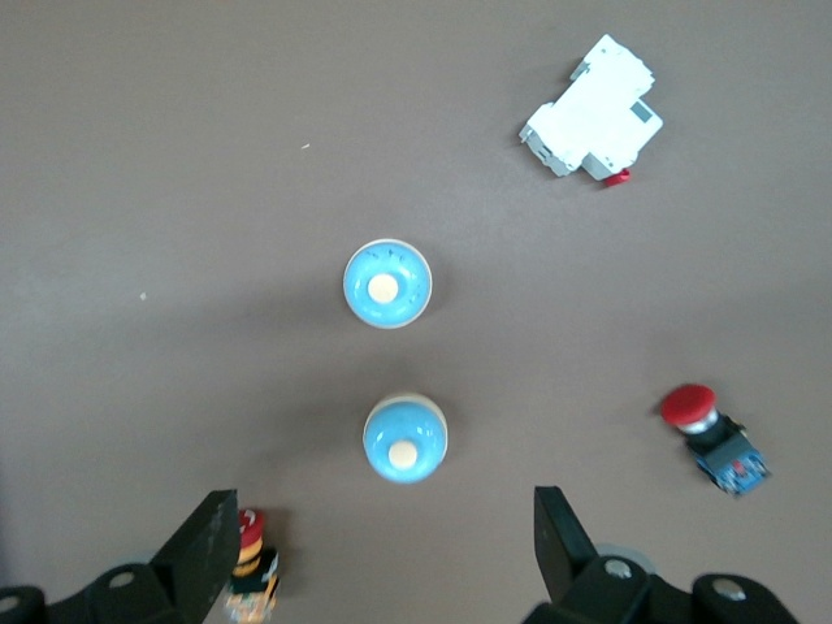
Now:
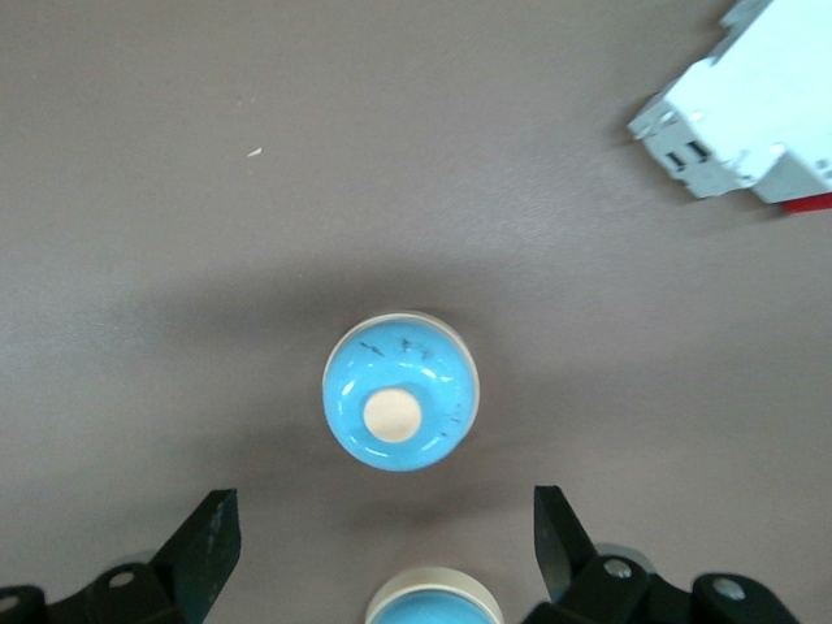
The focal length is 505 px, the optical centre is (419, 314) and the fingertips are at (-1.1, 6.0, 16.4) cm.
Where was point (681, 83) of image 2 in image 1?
[535, 115]
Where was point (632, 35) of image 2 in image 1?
[520, 84]
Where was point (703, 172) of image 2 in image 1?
[554, 162]
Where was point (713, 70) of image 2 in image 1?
[553, 107]
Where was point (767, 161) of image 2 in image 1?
[579, 157]
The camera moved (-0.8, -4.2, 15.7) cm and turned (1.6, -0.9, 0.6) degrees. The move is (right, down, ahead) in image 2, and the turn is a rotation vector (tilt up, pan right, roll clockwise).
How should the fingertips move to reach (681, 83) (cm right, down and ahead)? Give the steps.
Same point in image 1: (535, 115)
Lens distortion: small
Corrected for the turn = (535, 115) rotated by (-1.6, 0.9, -0.6) degrees = (540, 129)
Shift in x = 540 - 681 = -141 px
Pixels from centre = 540 - 419 = 121 px
Depth = (focal length * move right - pixels from centre * move ahead) / shift = (505 * (-0.8) - 121 * 15.7) / (-141) = (-404 - 1899.7) / (-141) = -2303.7 / (-141) = 16.3 cm
Right of the camera = (x - centre x) * depth / focal length = (681 - 419) * 16.3 / 505 = 8.5 cm
Down from the camera = (y - centre y) * depth / focal length = (83 - 314) * 16.3 / 505 = -7.5 cm
From the fingertips = (right, down, depth) - fingertips = (8.5, -7.5, 16.3) - (-1.1, 6.0, 16.4) = (9.6, -13.5, -0.1) cm
Would the fingertips close on that exact spot? no
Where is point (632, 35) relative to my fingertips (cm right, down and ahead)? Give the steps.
Same point in image 1: (520, 84)
Lens distortion: small
Corrected for the turn = (520, 84) rotated by (-1.6, 0.9, -0.6) degrees = (525, 99)
Shift in x = 525 - 632 = -107 px
Pixels from centre = 525 - 419 = 106 px
Depth = (focal length * move right - pixels from centre * move ahead) / shift = (505 * (-0.8) - 106 * 15.7) / (-107) = (-404 - 1664.2) / (-107) = -2068.2 / (-107) = 19.3 cm
Right of the camera: about 8.3 cm
Down from the camera: about -10.8 cm
From the fingertips = (right, down, depth) - fingertips = (8.3, -10.8, 19.3) - (-1.1, 6.0, 16.4) = (9.4, -16.8, 2.9) cm
Would the fingertips close on that exact spot? no
